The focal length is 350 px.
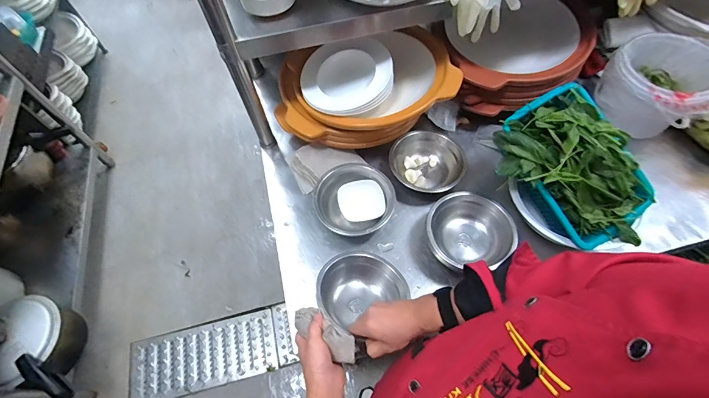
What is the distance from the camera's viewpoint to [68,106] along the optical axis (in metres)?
1.814

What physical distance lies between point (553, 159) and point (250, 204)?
144.2cm

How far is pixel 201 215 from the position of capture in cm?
176.8

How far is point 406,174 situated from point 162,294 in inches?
51.51

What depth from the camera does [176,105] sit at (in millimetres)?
2166

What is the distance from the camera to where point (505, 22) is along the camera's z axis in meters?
0.877

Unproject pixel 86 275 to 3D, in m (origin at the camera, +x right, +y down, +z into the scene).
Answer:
(-1.160, 0.331, 1.507)

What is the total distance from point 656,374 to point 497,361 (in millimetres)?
108

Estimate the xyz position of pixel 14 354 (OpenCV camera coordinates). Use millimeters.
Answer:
(-1052, 481, 1075)

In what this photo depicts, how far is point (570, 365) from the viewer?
0.231m

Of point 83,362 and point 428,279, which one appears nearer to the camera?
point 428,279

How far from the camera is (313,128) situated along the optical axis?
776mm

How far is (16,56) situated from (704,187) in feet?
8.256

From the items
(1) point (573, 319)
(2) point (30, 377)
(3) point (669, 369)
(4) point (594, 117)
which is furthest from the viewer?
(2) point (30, 377)

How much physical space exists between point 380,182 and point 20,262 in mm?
1770

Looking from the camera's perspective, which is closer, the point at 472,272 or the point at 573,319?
the point at 573,319

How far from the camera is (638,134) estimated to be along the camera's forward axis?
0.871m

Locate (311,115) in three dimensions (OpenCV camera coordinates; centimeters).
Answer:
(-9.8, -19.0, 79.4)

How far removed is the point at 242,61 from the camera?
671mm

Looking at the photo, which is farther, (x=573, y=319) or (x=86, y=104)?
(x=86, y=104)

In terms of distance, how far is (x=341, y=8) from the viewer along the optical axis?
689 millimetres

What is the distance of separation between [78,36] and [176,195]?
4.166ft

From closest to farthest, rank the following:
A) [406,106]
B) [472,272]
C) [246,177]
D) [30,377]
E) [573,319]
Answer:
[573,319]
[472,272]
[406,106]
[30,377]
[246,177]
